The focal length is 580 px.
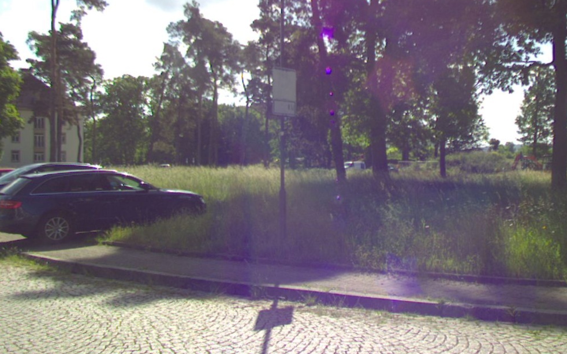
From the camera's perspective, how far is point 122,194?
12.8 meters

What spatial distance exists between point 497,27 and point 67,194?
42.1ft

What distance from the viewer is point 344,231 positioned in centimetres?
898

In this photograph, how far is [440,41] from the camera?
944 inches

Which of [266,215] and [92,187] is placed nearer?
[266,215]

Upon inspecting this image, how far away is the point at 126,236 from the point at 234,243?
2816 millimetres

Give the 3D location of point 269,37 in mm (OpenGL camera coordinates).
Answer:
(-1553, 16887, -71111)

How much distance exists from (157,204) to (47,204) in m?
2.28

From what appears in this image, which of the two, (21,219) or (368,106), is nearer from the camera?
(21,219)

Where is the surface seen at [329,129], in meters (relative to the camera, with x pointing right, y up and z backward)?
(2.70, 2.68, -33.16)

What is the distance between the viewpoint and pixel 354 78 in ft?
115

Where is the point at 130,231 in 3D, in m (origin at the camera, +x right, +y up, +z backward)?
(-2.94, -1.02, -11.55)

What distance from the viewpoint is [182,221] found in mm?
11158

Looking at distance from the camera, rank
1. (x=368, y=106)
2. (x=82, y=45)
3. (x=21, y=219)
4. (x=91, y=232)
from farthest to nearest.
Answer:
(x=82, y=45) > (x=368, y=106) > (x=91, y=232) > (x=21, y=219)

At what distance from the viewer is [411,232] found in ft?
27.7

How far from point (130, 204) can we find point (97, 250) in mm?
2161

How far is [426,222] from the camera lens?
846 cm

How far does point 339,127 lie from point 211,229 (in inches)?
923

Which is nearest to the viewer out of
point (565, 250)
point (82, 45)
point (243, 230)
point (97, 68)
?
point (565, 250)

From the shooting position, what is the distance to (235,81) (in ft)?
248

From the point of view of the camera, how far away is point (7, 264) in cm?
989

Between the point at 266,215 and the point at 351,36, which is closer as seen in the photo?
the point at 266,215

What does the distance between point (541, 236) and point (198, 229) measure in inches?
233
